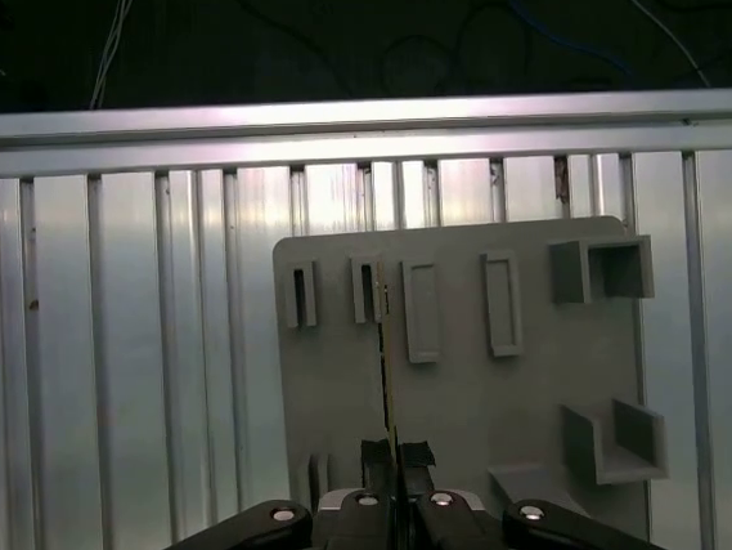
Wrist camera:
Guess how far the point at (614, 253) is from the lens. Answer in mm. 286
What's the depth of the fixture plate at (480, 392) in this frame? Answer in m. 0.296
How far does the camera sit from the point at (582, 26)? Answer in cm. 116.2
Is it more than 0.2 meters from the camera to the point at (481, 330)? yes
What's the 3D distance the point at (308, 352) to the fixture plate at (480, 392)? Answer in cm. 10.3
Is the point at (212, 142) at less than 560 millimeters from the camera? yes
